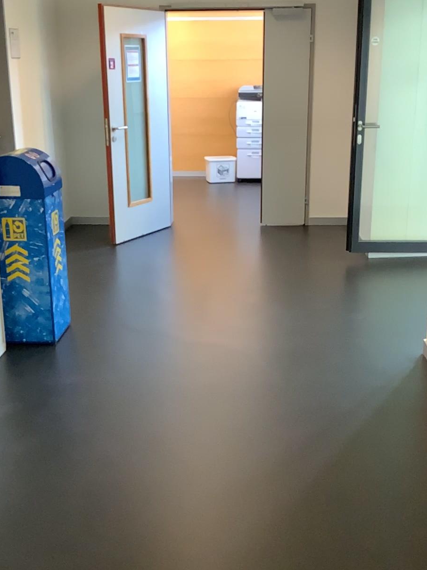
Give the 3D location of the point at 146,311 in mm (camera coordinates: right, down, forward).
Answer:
(-438, 172, 4898)

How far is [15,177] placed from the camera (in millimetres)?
4072

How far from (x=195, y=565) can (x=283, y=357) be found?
181 cm

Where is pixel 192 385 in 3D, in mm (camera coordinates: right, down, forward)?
(-106, 503, 3749)

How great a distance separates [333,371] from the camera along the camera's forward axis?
12.8 ft

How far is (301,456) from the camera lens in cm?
305

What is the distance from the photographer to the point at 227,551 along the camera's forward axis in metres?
2.48

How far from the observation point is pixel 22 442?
321 centimetres

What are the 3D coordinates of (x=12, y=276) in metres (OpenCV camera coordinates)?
(-1.12, -0.05, 4.18)

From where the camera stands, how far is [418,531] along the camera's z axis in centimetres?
258

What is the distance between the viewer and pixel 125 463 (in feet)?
9.92

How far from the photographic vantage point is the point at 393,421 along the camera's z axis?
132 inches

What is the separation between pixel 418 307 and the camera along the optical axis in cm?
484
